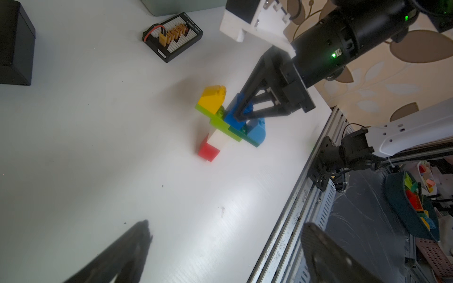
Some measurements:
depth from camera for the yellow brick @ (211, 100)
Answer:
9.4 inches
How far left or right of the fingertips is the yellow brick @ (211, 100)?
Answer:
left: 0.8 inches
How far do you have to raise or lower the gripper, in its own frame, to point straight at the yellow brick @ (211, 100)?
Answer:
up: 1.2 inches
